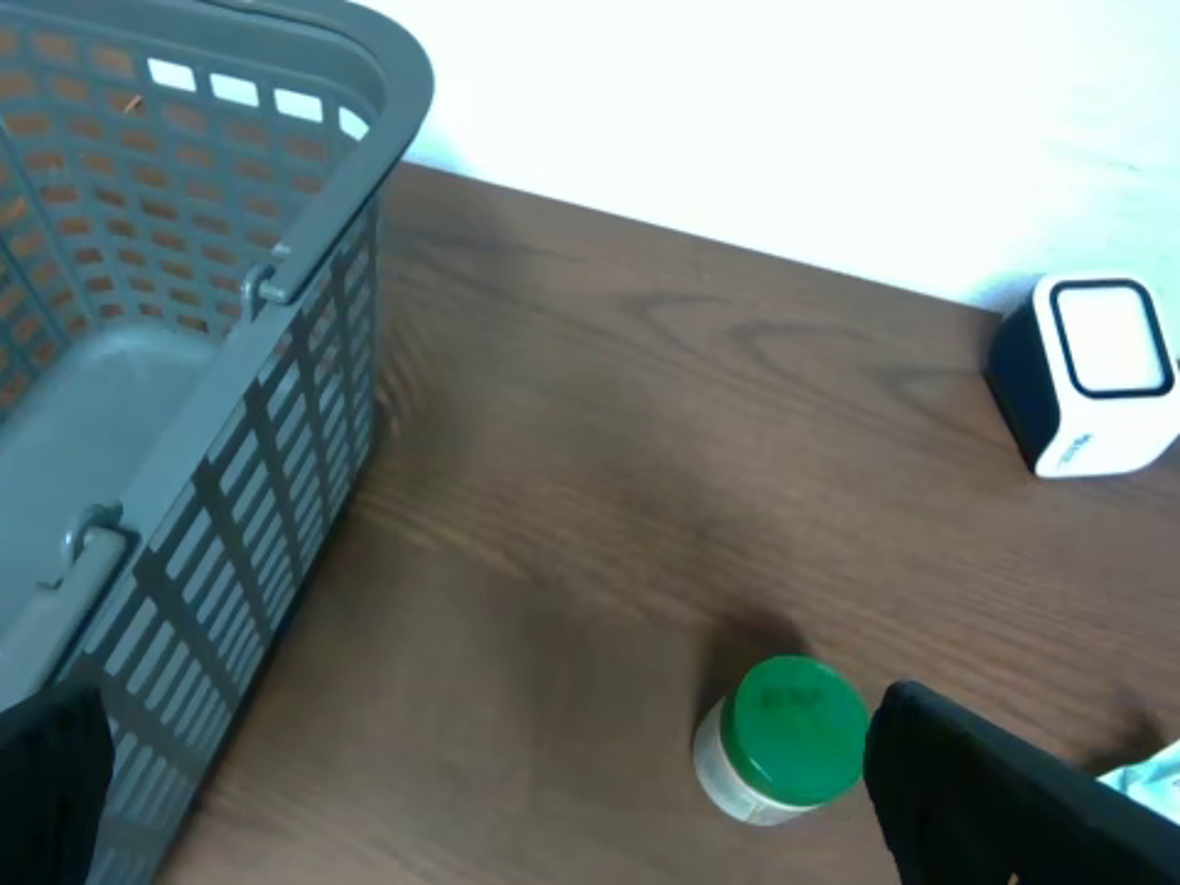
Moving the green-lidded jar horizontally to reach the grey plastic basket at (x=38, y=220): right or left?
left
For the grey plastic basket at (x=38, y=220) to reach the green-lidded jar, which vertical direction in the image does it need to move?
down
